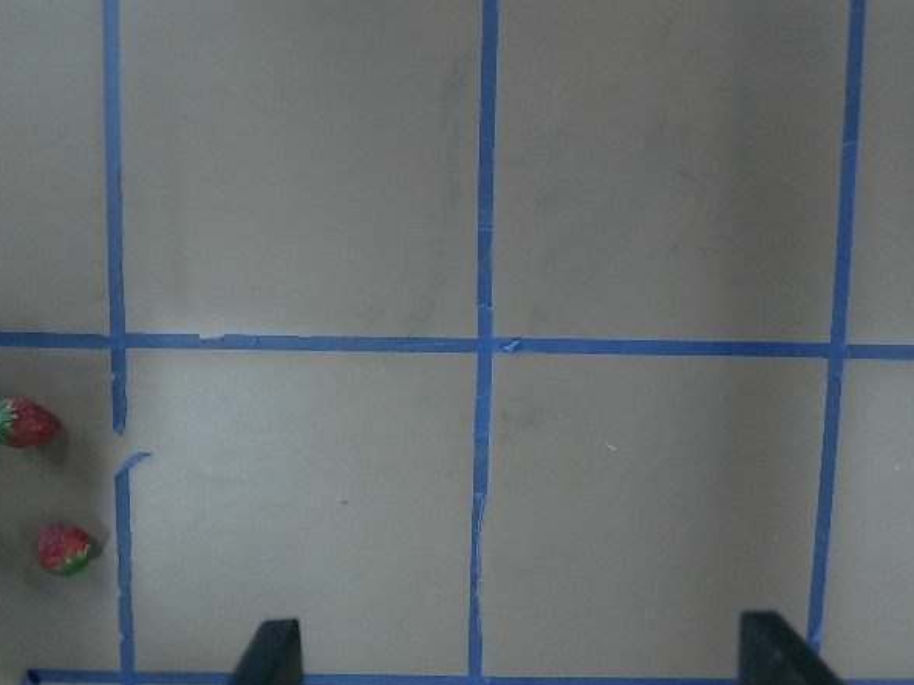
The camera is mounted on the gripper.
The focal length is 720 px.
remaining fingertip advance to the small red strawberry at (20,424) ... 29.3 centimeters
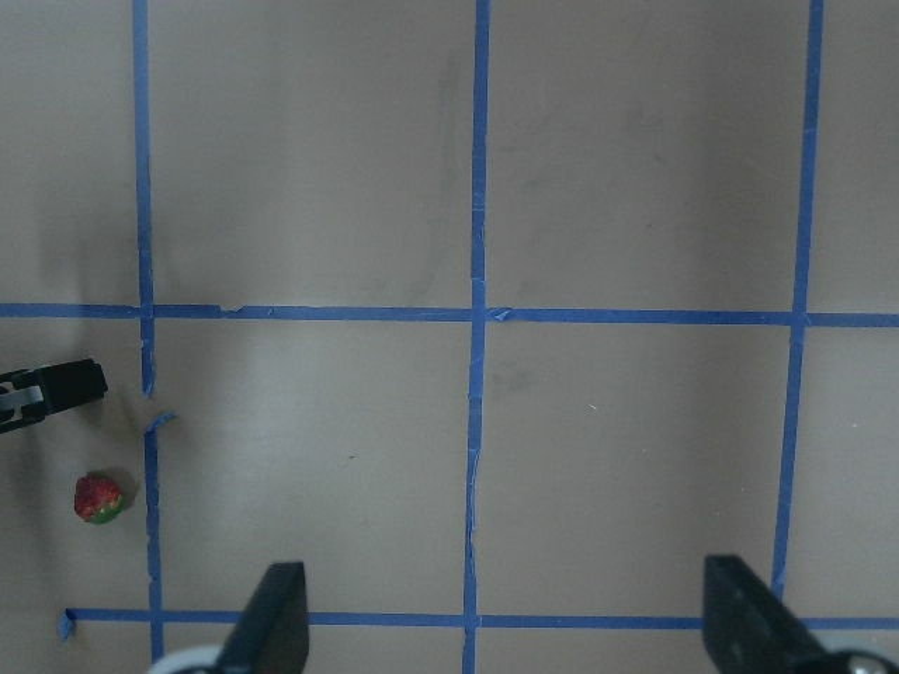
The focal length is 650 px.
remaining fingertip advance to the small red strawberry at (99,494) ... 30.3 centimeters
